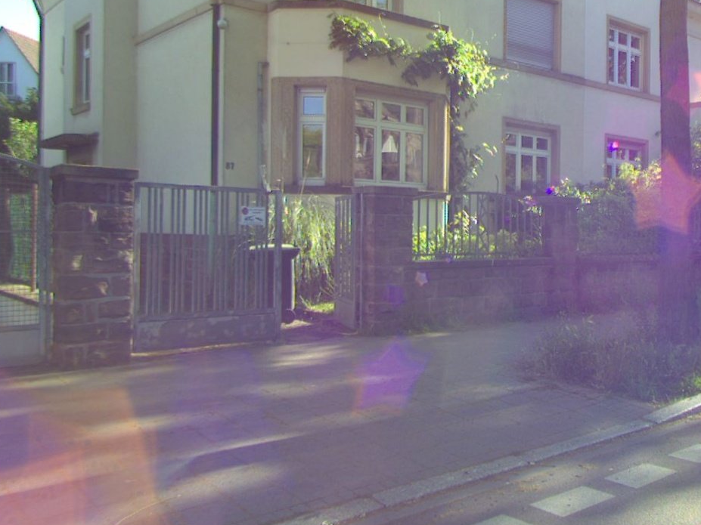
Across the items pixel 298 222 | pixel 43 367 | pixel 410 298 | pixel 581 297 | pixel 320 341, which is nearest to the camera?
pixel 43 367

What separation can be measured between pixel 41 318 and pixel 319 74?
744 centimetres

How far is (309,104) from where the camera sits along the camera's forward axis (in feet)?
54.8

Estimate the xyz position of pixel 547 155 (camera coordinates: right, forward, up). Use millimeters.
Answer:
(5046, 18654, 2640)

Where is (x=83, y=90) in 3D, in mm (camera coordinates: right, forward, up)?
(-6043, 18448, 3862)

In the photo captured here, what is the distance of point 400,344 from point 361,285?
1.28 metres

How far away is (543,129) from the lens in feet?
60.1

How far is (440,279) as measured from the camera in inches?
388

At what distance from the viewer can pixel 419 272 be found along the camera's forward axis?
967 centimetres

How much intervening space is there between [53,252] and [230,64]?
6889 mm

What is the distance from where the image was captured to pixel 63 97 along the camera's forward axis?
1911cm

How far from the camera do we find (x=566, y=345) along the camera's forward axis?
7481 mm

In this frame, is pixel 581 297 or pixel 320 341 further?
pixel 581 297

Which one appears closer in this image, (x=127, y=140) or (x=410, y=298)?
(x=410, y=298)

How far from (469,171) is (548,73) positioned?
3.68m

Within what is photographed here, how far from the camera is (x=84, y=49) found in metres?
18.3

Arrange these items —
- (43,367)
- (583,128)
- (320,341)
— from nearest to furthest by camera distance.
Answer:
(43,367)
(320,341)
(583,128)

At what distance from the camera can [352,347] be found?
8.30 metres

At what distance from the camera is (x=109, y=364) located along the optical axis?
7.54 meters

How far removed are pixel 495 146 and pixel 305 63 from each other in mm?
5656

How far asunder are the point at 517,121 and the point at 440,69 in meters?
4.03

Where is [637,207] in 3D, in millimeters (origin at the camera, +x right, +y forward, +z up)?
(4932, 12311, 908)

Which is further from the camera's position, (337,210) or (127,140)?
(127,140)
